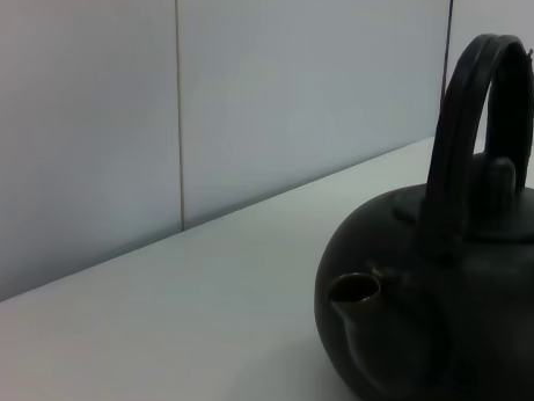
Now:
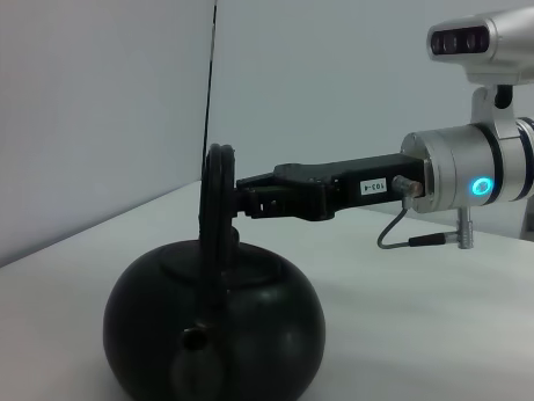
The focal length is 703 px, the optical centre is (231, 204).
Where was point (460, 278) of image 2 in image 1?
out of view
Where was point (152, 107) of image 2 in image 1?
[383, 44]
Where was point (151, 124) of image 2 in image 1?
[381, 65]
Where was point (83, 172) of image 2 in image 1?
[305, 117]
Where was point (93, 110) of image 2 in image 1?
[315, 46]
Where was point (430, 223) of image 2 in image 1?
out of view
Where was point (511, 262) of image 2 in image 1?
out of view
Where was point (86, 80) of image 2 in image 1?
[308, 10]
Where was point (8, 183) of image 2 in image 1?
[223, 125]
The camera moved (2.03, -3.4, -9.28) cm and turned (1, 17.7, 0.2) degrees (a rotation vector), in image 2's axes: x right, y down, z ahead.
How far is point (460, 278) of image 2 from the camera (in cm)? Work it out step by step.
In image 1: out of view, so can't triangulate
Estimated depth ≈ 67.0 cm
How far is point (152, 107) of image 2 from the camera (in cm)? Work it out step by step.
In image 1: (383, 44)
Lens distortion: small
With the camera's turn undone = (383, 44) rotated by (-1, -17.7, -0.2) degrees = (163, 60)
Parallax in y = 60 - 107 = -47 px
Pixels from centre = 60 - 204 = -144 px
Depth = (focal length · move down - pixels from centre · move ahead) / parallax = (703 · (-3.4) - (-144) · (-9.28)) / (-47) = (-2390.2 - 1336.32) / (-47) = -3726.52 / (-47) = 79.3 cm
